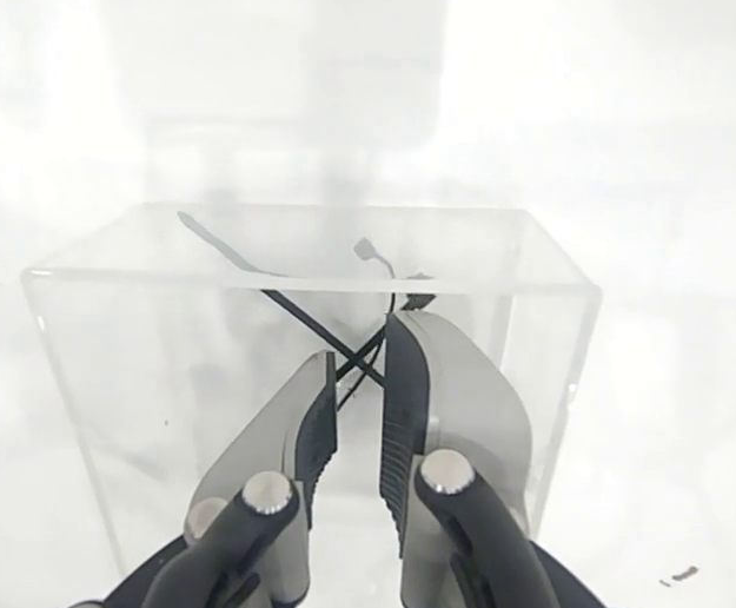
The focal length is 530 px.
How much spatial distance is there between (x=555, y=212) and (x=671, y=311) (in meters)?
0.04

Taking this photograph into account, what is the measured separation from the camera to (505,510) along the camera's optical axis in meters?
0.08

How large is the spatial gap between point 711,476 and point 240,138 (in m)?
0.15

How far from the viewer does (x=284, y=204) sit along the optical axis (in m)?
0.12

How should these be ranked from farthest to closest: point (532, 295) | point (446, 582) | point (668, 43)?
1. point (532, 295)
2. point (668, 43)
3. point (446, 582)

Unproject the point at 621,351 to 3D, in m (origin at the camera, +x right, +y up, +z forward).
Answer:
(0.062, -0.013, 0.131)

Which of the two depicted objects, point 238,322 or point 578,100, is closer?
point 578,100

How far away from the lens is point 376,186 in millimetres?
118

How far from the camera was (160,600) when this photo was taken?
0.217ft

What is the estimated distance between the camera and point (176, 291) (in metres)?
0.13

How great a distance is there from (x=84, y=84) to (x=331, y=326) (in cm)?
7.5

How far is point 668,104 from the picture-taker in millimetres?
110

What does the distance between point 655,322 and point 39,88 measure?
148 mm

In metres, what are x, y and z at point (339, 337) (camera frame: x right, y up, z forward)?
(-0.007, -0.009, 0.132)

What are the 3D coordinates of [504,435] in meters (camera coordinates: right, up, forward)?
(0.023, -0.023, 0.088)

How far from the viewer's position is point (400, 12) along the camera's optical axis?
4.16 inches

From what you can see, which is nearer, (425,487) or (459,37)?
(425,487)

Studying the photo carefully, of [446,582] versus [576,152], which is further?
[576,152]

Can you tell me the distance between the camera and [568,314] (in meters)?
0.13

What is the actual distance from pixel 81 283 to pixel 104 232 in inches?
0.63

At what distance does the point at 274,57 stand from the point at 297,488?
0.08 m

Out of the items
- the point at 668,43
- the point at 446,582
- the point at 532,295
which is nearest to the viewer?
the point at 446,582

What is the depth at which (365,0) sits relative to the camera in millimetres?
105
